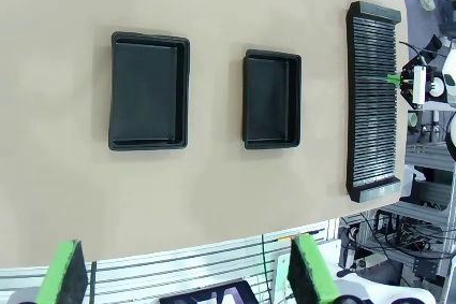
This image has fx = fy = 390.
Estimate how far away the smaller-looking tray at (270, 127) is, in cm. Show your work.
True span ≈ 19.1 cm
Opposite edges: (271, 149), (272, 52)
Apparent span = √((272 - 271)² + (149 - 52)²) = 97 px
Depth = focal length × true span / apparent span = 390 × 19.1 / 97 = 76.8 cm
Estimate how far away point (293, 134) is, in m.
0.777
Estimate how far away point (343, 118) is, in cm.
87.0
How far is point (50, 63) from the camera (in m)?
0.585
